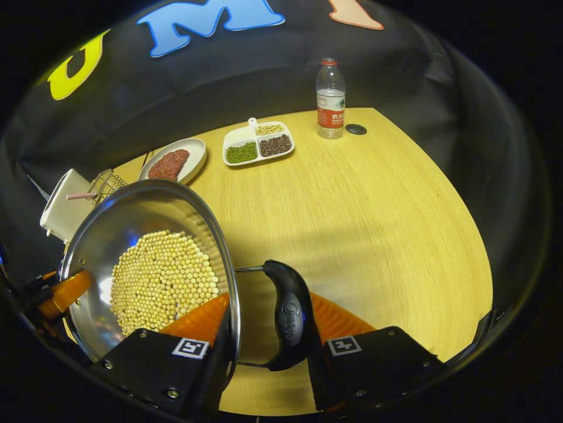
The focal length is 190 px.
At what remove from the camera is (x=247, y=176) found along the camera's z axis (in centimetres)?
36.2

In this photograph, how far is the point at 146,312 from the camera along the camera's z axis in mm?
137

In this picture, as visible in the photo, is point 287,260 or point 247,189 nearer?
point 287,260

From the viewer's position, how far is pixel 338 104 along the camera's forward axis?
315 mm

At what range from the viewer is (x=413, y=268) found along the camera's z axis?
0.682 feet

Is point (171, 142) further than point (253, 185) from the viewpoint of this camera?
Yes

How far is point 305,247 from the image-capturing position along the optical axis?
0.256m

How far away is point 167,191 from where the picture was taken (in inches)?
6.26

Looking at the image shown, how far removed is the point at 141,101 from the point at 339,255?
25.99 inches

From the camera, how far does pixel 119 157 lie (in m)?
0.476

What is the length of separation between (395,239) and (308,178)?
7.56 inches

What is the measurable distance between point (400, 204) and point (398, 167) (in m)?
0.105

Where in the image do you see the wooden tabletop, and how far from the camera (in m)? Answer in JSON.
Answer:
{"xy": [356, 217], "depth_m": 0.272}

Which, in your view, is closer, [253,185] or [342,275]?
[342,275]

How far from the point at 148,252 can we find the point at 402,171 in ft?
1.478

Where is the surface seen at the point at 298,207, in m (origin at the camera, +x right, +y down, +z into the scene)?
(0.027, -0.007, 0.299)

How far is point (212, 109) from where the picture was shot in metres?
0.446

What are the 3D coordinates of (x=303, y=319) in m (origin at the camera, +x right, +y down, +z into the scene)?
(0.014, 0.068, 0.089)
